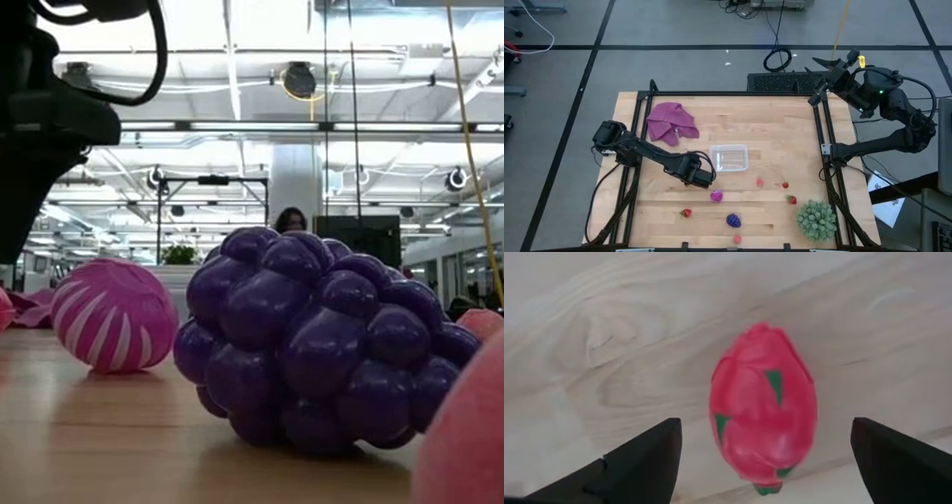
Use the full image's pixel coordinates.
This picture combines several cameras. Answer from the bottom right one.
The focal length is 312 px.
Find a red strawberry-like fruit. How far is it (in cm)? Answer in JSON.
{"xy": [761, 417], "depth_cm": 11.9}
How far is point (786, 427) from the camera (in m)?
0.121
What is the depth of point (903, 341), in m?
0.149
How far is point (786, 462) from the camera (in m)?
0.124
